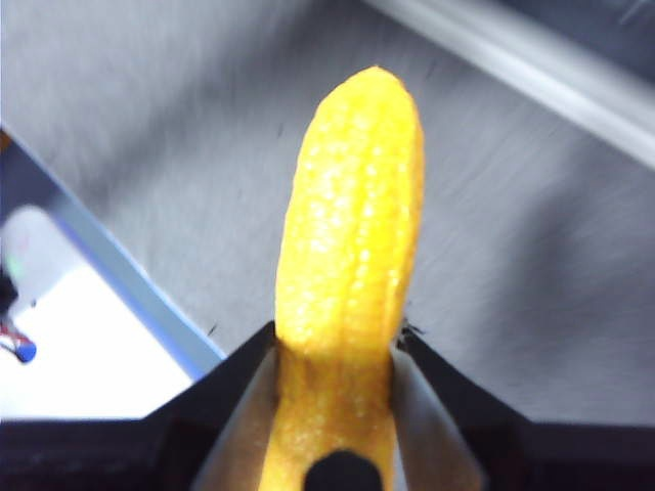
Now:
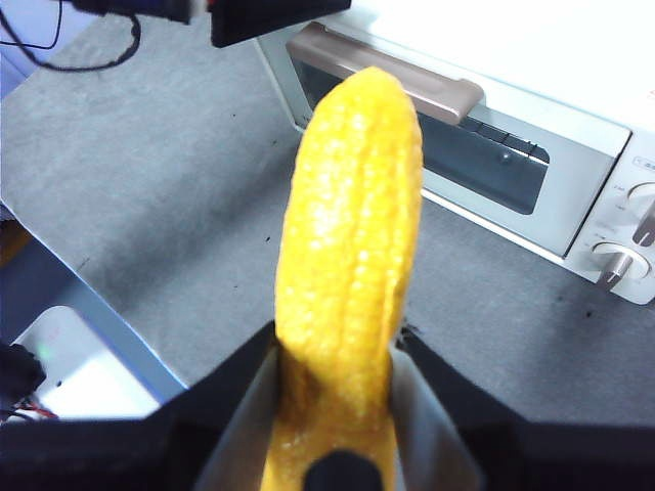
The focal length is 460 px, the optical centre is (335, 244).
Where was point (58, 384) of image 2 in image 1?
[33, 304]
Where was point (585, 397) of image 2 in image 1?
out of view
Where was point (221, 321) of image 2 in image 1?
[222, 239]
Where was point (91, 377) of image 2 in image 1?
[71, 297]
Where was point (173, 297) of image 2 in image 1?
[162, 204]
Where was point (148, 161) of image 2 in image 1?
[125, 19]
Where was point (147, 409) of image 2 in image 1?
[137, 339]
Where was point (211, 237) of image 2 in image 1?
[207, 128]
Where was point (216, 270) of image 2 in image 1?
[214, 172]
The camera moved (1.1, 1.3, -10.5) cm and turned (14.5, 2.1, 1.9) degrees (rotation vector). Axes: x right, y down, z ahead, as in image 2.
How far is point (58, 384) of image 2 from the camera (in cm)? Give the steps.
Same point in image 1: (33, 304)
Lens distortion: small
Without the rotation = (33, 304) rotated by (-14.5, -2.1, -1.9) degrees = (-11, 444)
Shift in x = -11 - 58 = -69 px
Pixels from centre = -11 - 335 = -346 px
Depth = (focal length * move right - pixels from centre * move ahead) / shift = (460 * 1.1 - (-346) * (-10.5)) / (-69) = (506 - 3633) / (-69) = -3127 / (-69) = 45.3 cm
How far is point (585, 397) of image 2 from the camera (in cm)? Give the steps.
Same point in image 1: out of view, so can't triangulate
Depth by eye ≈ 36.0 cm
